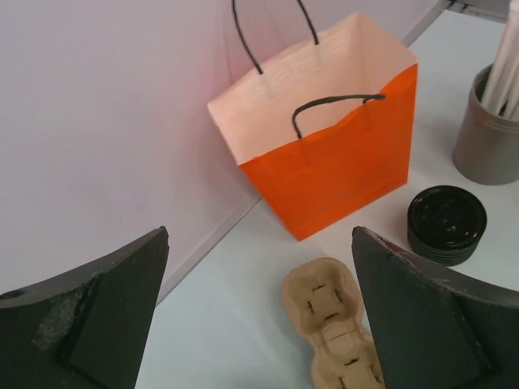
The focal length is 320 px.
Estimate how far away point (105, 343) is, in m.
0.09
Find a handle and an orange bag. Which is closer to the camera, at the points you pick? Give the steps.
Handle: pixel (242, 40), depth: about 41.0 cm
Orange bag: pixel (321, 156), depth: about 35.5 cm
Compare the depths: 35.5 < 41.0
Closer: orange bag
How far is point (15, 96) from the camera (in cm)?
29.8
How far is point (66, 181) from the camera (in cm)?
37.6
